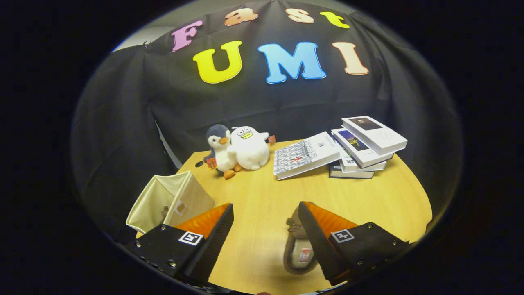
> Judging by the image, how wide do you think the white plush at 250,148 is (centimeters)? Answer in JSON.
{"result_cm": 15.8}
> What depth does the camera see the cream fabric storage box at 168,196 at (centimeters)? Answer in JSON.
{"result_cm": 37.3}
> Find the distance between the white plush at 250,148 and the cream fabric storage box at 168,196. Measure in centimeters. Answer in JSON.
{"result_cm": 38.5}
